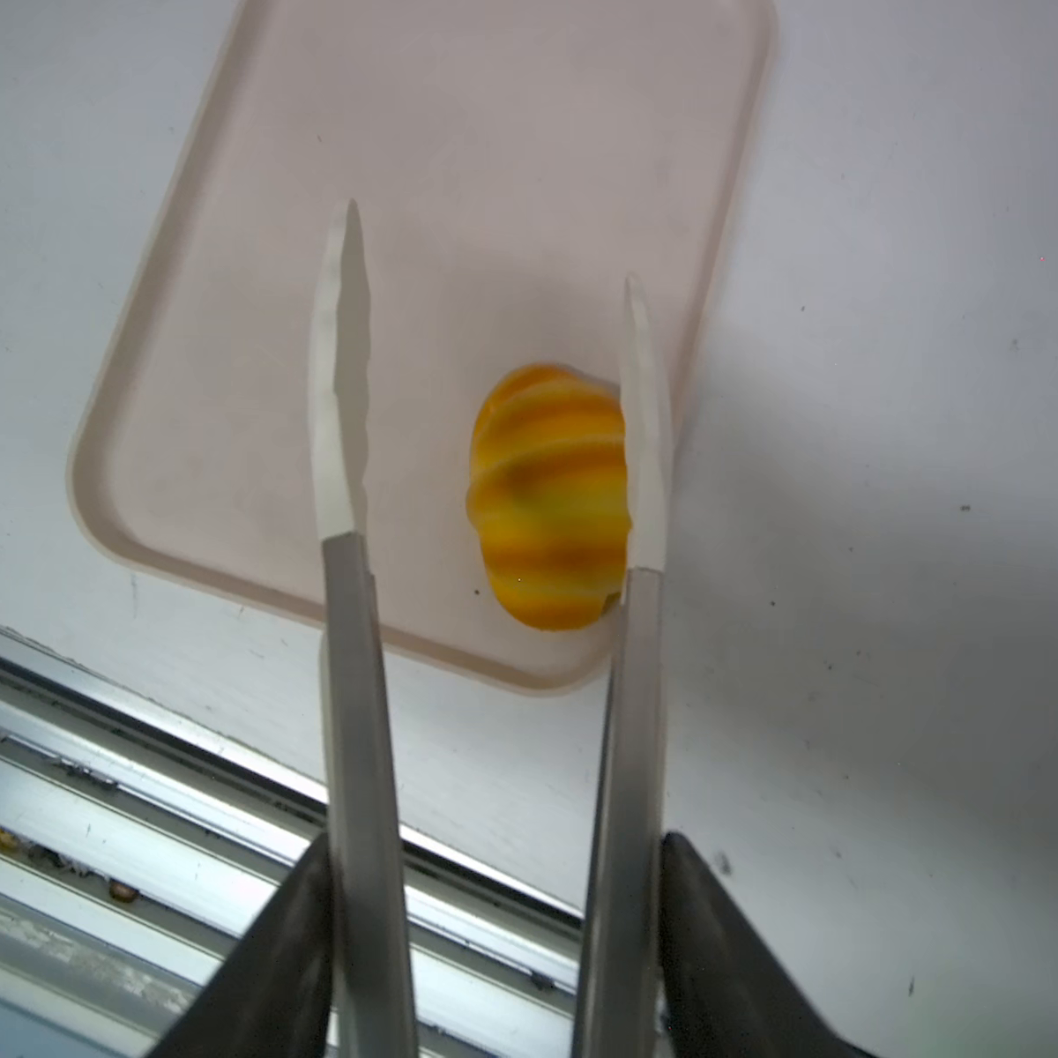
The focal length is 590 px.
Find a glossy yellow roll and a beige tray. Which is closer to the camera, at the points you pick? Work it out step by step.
Glossy yellow roll: at (547, 494), depth ≈ 19.6 cm
Beige tray: at (528, 134), depth ≈ 25.9 cm
Compare the depths: 19.6 < 25.9
Answer: glossy yellow roll
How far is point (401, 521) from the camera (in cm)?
23.8
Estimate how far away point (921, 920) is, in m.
0.230
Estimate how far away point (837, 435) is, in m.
0.251
